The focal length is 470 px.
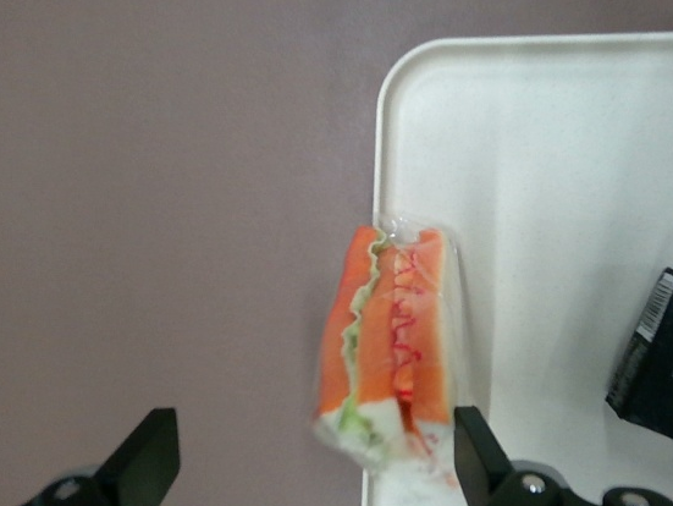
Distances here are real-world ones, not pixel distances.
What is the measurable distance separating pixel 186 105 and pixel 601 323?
257mm

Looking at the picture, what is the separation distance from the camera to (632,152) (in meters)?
0.222

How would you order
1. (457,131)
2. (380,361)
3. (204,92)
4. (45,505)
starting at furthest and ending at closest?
(204,92) > (457,131) > (380,361) > (45,505)

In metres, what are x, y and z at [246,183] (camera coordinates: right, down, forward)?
(-0.052, -0.040, 0.272)

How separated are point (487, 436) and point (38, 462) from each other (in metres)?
0.343

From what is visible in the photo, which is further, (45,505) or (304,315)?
(304,315)

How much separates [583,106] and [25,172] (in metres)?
0.333

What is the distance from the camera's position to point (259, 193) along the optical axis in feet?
0.890

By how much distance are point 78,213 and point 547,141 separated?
0.280 m

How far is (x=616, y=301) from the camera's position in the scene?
231 mm

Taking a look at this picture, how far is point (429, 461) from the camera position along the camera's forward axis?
18.4cm

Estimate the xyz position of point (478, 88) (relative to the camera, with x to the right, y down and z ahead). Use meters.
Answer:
(0.072, -0.083, 0.235)

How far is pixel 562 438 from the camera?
0.805 ft

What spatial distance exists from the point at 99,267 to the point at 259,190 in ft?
0.394

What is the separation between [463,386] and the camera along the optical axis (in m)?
0.245

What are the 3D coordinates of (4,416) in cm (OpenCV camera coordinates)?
(-23.3, 11.5, 33.5)

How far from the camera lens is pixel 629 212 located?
0.739 feet

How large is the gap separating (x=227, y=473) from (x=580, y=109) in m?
0.290

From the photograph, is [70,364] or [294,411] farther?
[70,364]

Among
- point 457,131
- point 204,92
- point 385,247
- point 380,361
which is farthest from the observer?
point 204,92

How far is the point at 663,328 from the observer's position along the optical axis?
204 mm

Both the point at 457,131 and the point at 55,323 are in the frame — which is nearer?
the point at 457,131

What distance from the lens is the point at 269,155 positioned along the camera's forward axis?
26.7cm
